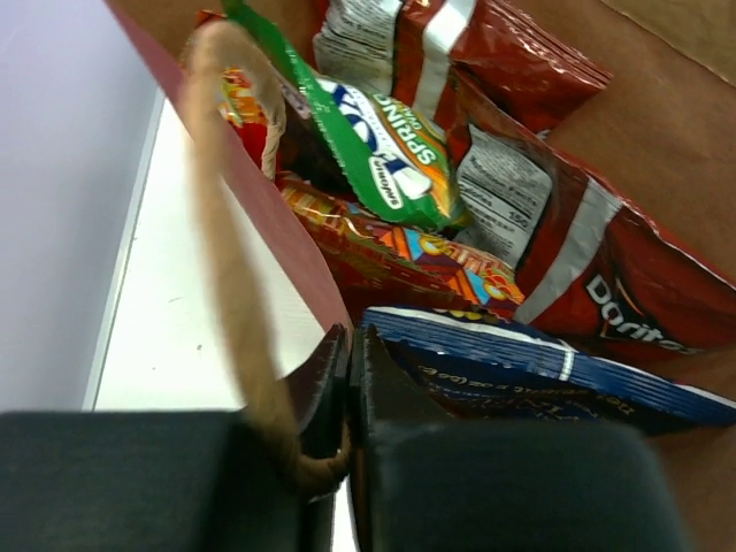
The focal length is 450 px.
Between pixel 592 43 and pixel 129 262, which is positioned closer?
pixel 592 43

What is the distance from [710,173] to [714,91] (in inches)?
1.29

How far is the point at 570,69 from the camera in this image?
197 mm

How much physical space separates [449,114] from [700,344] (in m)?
0.159

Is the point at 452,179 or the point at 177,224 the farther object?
the point at 177,224

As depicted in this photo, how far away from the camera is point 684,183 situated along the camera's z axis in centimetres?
19.5

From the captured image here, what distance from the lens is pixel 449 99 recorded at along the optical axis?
226 millimetres

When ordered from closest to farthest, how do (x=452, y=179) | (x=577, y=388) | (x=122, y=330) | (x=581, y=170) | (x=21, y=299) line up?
(x=577, y=388) → (x=581, y=170) → (x=452, y=179) → (x=21, y=299) → (x=122, y=330)

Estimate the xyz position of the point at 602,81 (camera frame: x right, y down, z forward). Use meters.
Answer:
(0.101, -0.088, 0.197)

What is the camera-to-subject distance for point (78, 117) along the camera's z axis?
37.9 centimetres

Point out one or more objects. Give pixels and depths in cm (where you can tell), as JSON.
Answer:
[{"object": "green-white packet", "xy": [392, 155], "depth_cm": 20.0}, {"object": "twisted loop handle", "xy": [217, 220]}, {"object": "red-orange patterned packet", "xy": [404, 246], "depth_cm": 17.9}]

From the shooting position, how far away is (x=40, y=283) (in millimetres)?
363

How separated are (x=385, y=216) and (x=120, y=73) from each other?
0.383 metres

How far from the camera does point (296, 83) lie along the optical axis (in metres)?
0.178

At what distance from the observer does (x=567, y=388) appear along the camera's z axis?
0.154 m

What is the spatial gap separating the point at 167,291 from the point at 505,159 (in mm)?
316

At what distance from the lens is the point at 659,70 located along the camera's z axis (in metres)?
0.187

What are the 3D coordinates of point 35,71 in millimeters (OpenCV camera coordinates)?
(-256, -156, 334)
